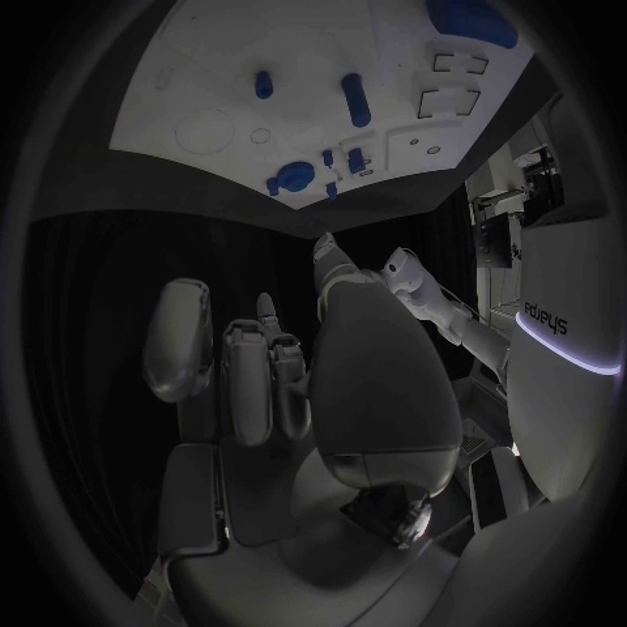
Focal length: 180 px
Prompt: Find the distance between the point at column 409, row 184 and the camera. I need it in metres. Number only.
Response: 0.349

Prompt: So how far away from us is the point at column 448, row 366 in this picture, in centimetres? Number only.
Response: 117.2

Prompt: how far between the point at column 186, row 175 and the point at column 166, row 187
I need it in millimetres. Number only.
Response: 36

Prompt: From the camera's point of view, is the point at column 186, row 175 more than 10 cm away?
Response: Yes

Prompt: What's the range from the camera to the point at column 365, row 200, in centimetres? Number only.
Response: 43.8

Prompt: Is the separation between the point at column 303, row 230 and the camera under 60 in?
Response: Yes

